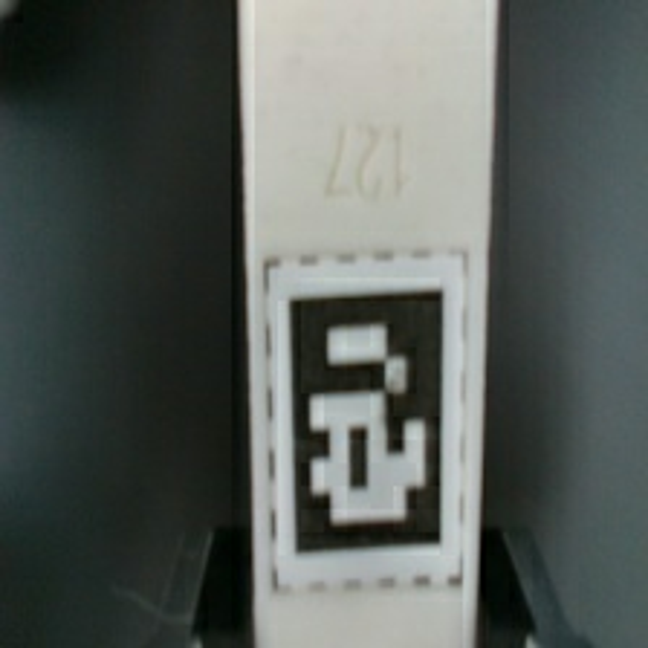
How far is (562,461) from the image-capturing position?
0.117 meters

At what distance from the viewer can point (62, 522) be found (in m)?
0.114

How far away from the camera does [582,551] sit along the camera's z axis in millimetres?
119

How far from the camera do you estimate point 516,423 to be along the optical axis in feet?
0.378

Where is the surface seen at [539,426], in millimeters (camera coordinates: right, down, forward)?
(53, 15, 116)

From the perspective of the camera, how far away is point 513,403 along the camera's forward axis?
11.5cm

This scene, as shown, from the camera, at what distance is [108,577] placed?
0.116 metres

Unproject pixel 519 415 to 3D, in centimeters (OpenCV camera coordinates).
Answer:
(4.8, 1.4, 11.5)

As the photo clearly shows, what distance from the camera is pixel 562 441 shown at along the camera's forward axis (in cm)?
11.6

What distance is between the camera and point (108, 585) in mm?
117

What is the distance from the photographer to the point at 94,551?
116 mm
